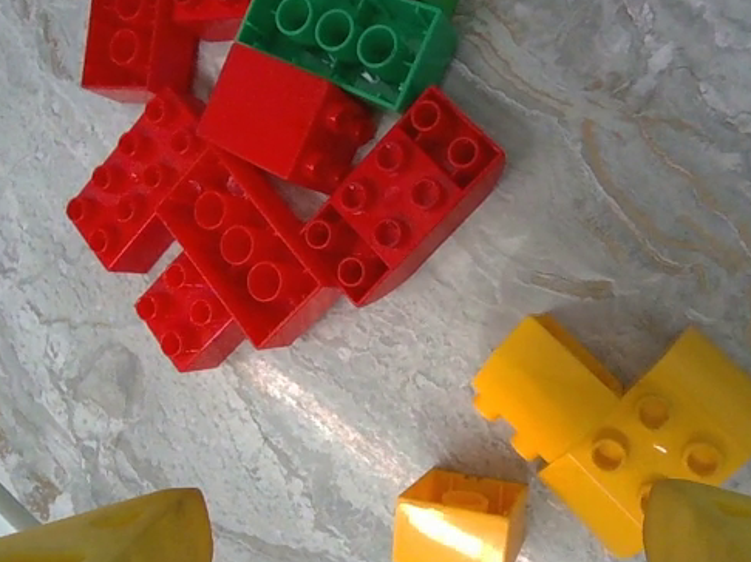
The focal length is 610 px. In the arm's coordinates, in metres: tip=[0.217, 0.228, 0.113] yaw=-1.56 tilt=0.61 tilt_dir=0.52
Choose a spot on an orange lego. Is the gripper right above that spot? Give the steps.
Orange lego: pixel (694, 417)
Where the gripper would land: (518, 435)
Error right in the image ≈ 0.045 m
Error up in the image ≈ 0.006 m
Image right, in the arm's axes = (cos(yaw), sin(yaw)) = (cos(-1.56), sin(-1.56)) = (0.011, -1.000)
Image up, in the arm's axes = (-sin(yaw), cos(yaw)) = (1.000, 0.011)
Move = error right × image right + error up × image up = 0.045 × (0.011, -1.000) + 0.006 × (1.000, 0.011) = (0.006, -0.045) m
Target = tip + move = (0.217, 0.228) + (0.006, -0.045) = (0.223, 0.183) m
Length of the move = √(0.006² + (-0.045)²) = 0.045 m
Lined up (within 0.02 m)? 0.045 ≥ 0.02, so no
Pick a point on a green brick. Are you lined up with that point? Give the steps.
Green brick: pixel (376, 42)
Where the gripper would land: (518, 435)
Error right in the image ≈ -0.039 m
Error up in the image ≈ 0.117 m
Image right, in the arm's axes = (cos(yaw), sin(yaw)) = (cos(-1.56), sin(-1.56)) = (0.011, -1.000)
Image up, in the arm's axes = (-sin(yaw), cos(yaw)) = (1.000, 0.011)
Move = error right × image right + error up × image up = -0.039 × (0.011, -1.000) + 0.117 × (1.000, 0.011) = (0.117, 0.040) m
Target = tip + move = (0.217, 0.228) + (0.117, 0.040) = (0.334, 0.268) m
Length of the move = √(0.117² + 0.040²) = 0.124 m
Lined up (within 0.02 m)? 0.124 ≥ 0.02, so no
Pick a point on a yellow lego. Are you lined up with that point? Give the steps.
Yellow lego: pixel (458, 524)
Where the gripper would land: (518, 435)
Error right in the image ≈ -0.015 m
Error up in the image ≈ -0.023 m
Image right, in the arm's axes = (cos(yaw), sin(yaw)) = (cos(-1.56), sin(-1.56)) = (0.011, -1.000)
Image up, in the arm's axes = (-sin(yaw), cos(yaw)) = (1.000, 0.011)
Move = error right × image right + error up × image up = -0.015 × (0.011, -1.000) + (-0.023) × (1.000, 0.011) = (-0.023, 0.015) m
Target = tip + move = (0.217, 0.228) + (-0.023, 0.015) = (0.194, 0.243) m
Length of the move = √((-0.023)² + 0.015²) = 0.027 m
Lined up (within 0.02 m)? 0.027 ≥ 0.02, so no
